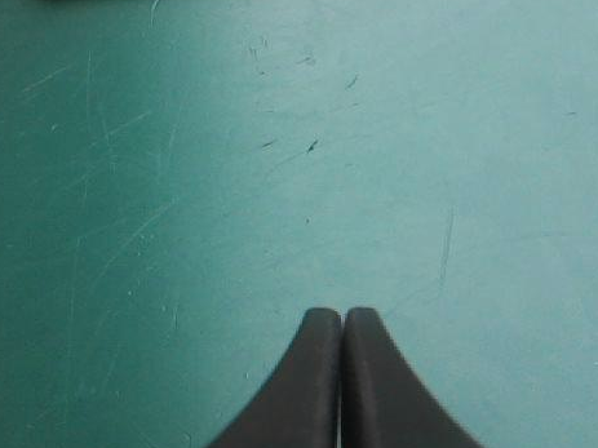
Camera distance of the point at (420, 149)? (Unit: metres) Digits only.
0.243

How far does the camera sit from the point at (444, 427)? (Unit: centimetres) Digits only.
8.1

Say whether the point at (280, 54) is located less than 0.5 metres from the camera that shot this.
Yes.

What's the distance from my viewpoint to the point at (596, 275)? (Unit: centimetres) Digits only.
21.8

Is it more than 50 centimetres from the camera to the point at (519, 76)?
No.

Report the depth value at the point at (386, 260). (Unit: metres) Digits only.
0.231

